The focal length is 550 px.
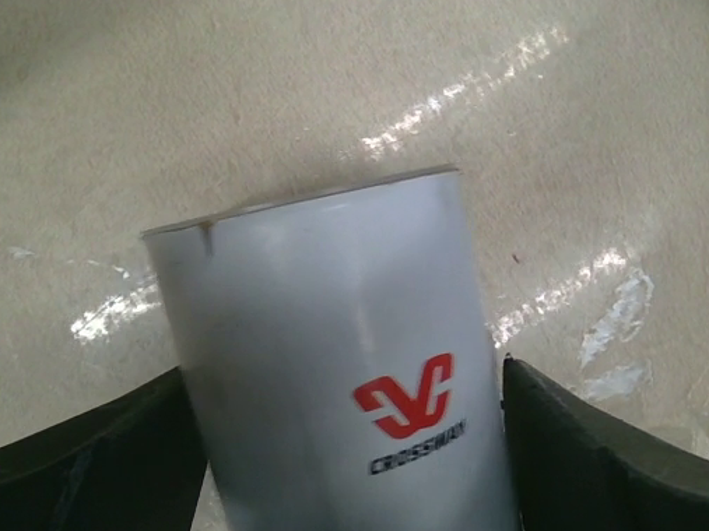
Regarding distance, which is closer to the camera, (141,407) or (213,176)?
(141,407)

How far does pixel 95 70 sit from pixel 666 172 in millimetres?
159

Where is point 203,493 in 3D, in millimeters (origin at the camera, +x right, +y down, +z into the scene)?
(-44, 67, 161)

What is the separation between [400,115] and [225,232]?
0.261 ft

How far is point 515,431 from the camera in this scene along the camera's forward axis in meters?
0.129

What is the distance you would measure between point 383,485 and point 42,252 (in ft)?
0.378

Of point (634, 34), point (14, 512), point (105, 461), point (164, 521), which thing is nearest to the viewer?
point (14, 512)

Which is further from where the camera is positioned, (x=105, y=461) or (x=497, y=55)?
(x=497, y=55)

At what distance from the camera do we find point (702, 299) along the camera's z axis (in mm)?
157

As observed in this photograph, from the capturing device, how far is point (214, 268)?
8.8 cm

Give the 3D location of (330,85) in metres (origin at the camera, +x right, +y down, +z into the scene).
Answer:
(-0.006, -0.048, 0.148)

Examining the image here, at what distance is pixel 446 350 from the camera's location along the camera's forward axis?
0.311 ft

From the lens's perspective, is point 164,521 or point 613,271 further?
point 613,271

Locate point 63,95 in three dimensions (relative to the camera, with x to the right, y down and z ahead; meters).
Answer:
(-0.076, -0.044, 0.147)

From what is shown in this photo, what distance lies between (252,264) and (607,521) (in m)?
0.066

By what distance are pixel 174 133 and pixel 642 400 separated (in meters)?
0.156

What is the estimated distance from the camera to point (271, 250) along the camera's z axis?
8.5 centimetres

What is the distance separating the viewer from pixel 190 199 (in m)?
0.151

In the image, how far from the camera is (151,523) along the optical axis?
0.105 m

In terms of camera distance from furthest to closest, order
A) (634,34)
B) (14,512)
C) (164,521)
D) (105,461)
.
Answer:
(634,34) > (164,521) > (105,461) > (14,512)

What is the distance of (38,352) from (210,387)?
8.5 cm

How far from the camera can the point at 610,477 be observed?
0.248 ft

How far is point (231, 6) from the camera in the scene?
0.145 metres
